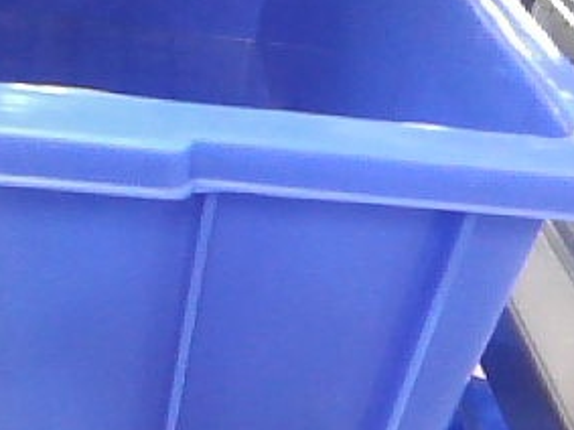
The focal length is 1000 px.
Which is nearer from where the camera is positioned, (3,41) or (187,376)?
(187,376)

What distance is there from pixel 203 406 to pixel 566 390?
180mm

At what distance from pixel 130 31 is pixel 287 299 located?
0.439 m

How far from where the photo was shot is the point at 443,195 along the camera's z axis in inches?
9.70

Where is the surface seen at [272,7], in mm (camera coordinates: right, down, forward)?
(-10, -134, 652)

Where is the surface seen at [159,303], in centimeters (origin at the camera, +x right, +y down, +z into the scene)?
(-3.4, 2.4, 26.5)

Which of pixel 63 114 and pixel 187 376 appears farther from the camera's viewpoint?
pixel 187 376

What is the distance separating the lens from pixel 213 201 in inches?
9.58

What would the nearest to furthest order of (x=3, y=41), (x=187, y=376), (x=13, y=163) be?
(x=13, y=163) → (x=187, y=376) → (x=3, y=41)

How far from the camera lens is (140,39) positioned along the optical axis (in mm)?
663

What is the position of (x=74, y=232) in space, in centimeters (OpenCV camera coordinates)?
(-5.3, 0.4, 24.6)

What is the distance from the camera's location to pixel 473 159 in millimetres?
244

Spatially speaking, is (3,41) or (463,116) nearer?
(463,116)

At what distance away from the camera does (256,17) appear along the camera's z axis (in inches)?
26.77

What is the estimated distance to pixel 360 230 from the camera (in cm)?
25.7

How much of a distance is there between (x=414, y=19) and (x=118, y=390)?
0.601 ft

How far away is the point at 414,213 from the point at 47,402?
0.118 m

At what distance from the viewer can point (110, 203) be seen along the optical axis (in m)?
0.241

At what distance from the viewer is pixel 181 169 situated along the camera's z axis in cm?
22.8

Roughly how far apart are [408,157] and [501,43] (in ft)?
0.275

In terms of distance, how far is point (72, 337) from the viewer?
270mm

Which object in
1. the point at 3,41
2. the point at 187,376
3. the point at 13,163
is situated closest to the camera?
the point at 13,163

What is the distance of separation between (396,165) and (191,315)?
6.9 centimetres
